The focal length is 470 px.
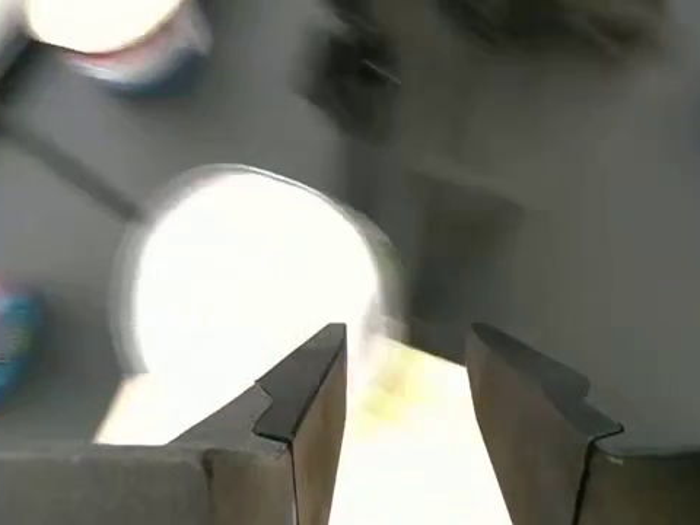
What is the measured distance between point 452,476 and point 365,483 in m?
0.030

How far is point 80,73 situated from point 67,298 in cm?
16.5

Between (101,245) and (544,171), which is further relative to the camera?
(101,245)

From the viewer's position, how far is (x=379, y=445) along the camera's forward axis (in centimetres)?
16.5

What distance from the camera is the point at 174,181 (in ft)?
0.920

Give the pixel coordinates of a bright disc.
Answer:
(245,285)

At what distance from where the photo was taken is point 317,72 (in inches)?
7.56

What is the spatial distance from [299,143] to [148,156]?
96 mm

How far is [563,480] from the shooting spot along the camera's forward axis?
6.2cm

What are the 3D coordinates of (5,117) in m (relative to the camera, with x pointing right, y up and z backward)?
(-0.235, 0.099, -0.324)

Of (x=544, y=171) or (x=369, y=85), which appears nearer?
(x=369, y=85)

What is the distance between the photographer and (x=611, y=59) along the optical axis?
0.259 meters

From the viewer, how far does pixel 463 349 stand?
21.8 cm

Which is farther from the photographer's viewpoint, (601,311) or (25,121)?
(25,121)

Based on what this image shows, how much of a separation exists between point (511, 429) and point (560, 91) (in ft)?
0.769

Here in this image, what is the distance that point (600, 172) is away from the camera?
23.7 centimetres

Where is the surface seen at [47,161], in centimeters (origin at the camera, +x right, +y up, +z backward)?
(-19.3, 6.5, -30.4)

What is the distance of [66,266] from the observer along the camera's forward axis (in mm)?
272
